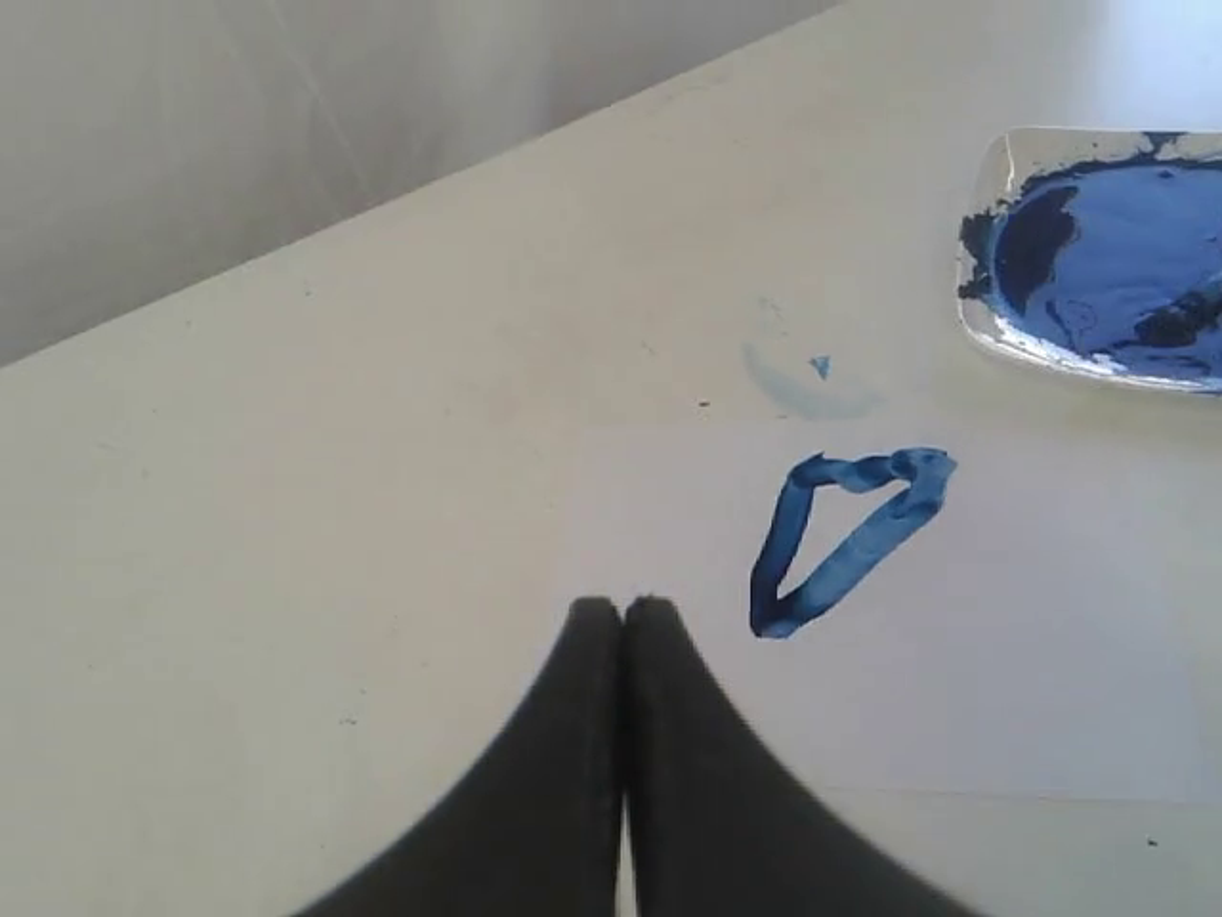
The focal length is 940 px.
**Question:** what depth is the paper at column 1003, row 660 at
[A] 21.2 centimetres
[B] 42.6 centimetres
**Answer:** [B] 42.6 centimetres

